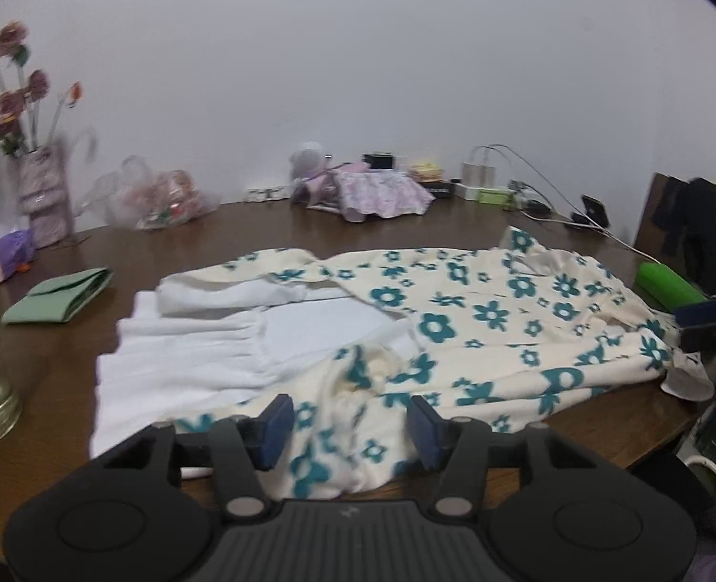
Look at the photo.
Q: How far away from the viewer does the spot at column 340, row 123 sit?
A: 77cm
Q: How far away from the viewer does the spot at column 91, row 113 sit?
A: 60cm
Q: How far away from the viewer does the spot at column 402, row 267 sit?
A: 35cm
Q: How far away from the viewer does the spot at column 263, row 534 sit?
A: 5cm
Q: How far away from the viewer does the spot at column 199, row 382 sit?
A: 21cm
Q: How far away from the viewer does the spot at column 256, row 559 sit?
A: 4cm
